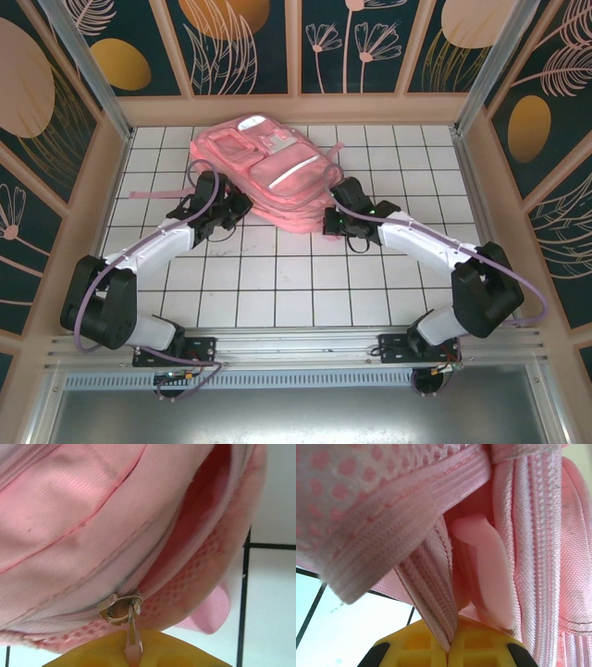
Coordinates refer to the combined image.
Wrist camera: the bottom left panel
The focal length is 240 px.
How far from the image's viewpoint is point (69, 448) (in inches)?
3.13

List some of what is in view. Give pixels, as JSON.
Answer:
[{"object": "metal slider", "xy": [117, 610]}]

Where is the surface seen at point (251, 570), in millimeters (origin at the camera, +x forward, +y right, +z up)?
(176, 73, -10)

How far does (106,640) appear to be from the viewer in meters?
0.080

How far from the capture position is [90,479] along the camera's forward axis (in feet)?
0.262

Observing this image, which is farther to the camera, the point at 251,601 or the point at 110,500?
the point at 251,601

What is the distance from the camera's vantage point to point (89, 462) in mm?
80

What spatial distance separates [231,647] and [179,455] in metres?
0.145

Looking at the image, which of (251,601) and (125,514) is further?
(251,601)

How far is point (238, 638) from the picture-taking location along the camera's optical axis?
6.94 inches

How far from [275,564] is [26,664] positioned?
0.224 metres

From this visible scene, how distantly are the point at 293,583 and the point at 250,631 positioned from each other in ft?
0.143

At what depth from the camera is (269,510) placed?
0.576 ft

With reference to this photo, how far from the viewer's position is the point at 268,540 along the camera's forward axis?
0.175 meters

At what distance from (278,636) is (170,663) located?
0.131 metres

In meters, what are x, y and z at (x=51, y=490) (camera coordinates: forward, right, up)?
(0.078, -0.032, 0.021)

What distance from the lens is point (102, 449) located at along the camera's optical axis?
0.080 meters
